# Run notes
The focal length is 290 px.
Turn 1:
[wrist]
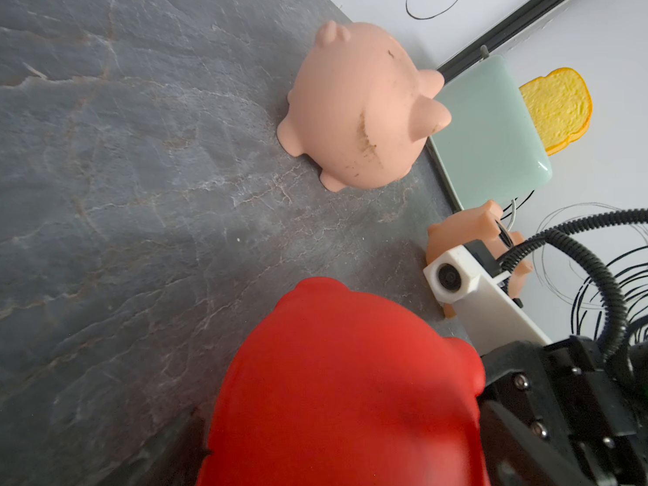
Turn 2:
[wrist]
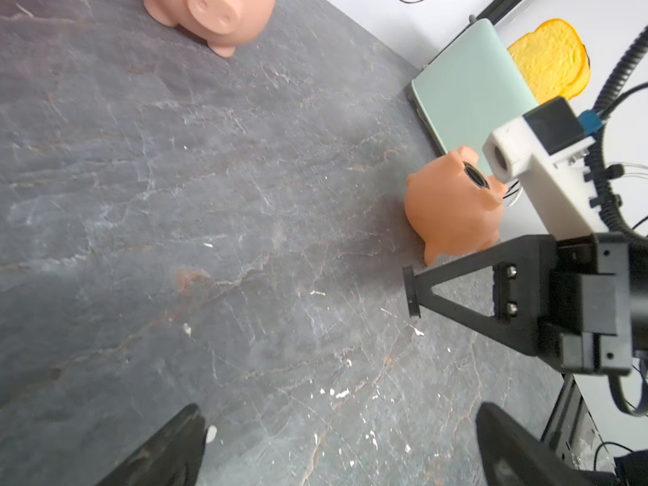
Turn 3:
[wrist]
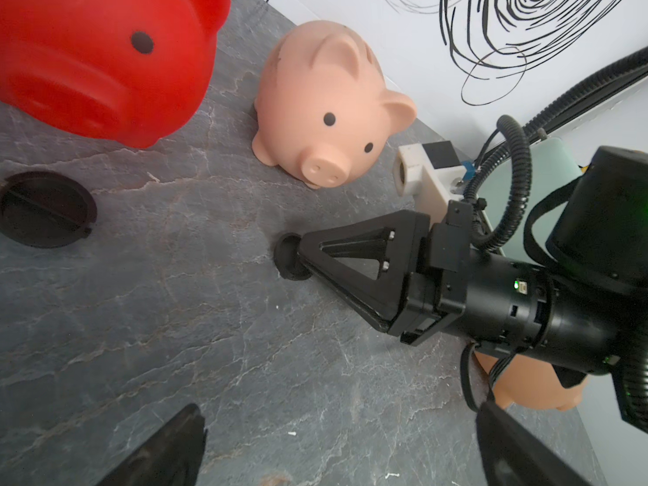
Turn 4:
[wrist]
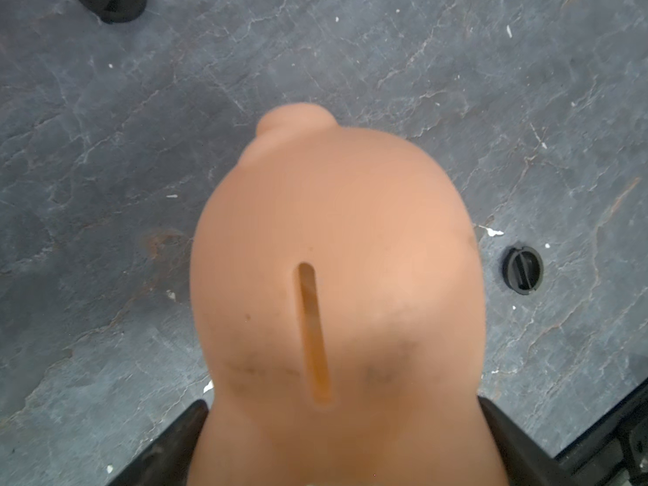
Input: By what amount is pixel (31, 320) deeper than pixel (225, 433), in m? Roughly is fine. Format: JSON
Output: {"value_m": 0.08}
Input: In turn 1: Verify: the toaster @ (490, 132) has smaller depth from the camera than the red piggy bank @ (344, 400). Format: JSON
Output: {"value": false}
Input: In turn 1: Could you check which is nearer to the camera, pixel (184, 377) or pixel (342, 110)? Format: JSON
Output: {"value": "pixel (184, 377)"}
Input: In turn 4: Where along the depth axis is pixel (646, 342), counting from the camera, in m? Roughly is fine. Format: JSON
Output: {"value_m": 0.26}
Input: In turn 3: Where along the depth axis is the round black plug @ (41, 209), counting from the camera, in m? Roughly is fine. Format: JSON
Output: {"value_m": 0.14}
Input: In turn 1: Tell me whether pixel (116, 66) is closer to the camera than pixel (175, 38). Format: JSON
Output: {"value": true}
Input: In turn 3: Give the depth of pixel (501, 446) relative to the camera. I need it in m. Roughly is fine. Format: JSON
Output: {"value_m": 0.08}
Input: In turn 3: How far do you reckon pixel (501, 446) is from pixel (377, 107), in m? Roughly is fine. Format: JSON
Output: {"value_m": 0.18}
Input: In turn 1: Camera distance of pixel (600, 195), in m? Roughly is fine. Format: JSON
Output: {"value_m": 0.55}
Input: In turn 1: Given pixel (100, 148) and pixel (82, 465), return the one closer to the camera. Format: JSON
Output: {"value": "pixel (82, 465)"}
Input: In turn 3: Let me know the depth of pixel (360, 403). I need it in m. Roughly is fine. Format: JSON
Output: {"value_m": 0.22}
